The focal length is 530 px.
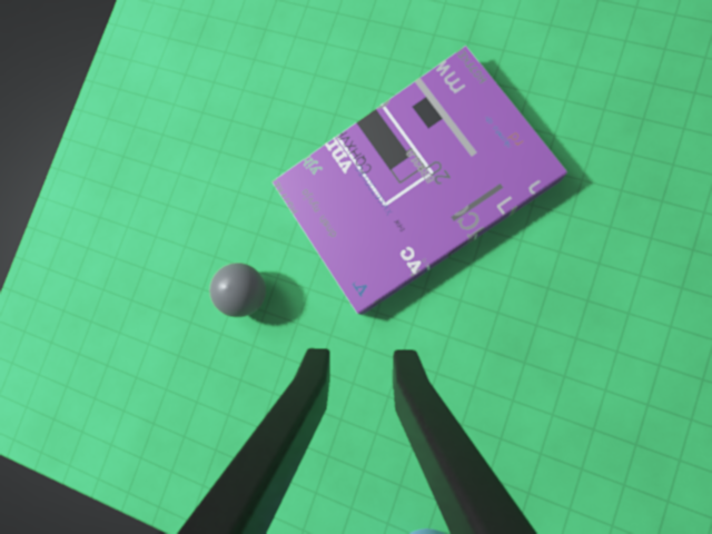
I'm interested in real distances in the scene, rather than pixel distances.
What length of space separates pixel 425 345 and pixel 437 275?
5.9cm

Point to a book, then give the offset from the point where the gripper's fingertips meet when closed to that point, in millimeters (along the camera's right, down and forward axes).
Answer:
[417, 180], offset (49, -101, 274)

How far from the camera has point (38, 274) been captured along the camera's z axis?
0.51 meters

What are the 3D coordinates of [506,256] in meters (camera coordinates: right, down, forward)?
(0.124, -0.009, 0.436)

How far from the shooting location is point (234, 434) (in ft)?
1.49

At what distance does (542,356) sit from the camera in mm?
420

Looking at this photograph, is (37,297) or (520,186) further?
(37,297)

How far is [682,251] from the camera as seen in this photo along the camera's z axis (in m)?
0.41

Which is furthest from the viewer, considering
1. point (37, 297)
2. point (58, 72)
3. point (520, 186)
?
point (58, 72)

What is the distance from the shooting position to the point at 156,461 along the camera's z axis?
46.2 centimetres

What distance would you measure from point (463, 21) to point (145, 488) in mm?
497

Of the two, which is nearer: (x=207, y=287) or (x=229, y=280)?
(x=229, y=280)

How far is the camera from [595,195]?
431 millimetres

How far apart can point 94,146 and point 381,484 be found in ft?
1.35

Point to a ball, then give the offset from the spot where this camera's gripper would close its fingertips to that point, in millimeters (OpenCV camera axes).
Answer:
[237, 289], offset (-97, -12, 264)

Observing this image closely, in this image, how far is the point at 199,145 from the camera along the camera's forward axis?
0.50 metres

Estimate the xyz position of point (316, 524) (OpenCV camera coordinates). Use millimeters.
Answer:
(-32, 210, 432)

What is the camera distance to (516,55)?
18.03 inches

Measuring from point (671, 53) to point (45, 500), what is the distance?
1.32 m
